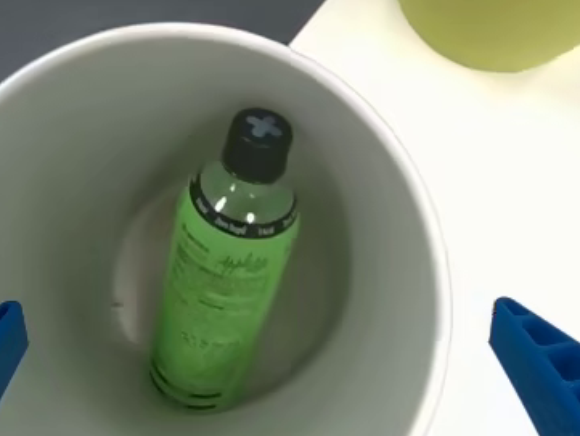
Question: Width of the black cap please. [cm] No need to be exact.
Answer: 3 centimeters

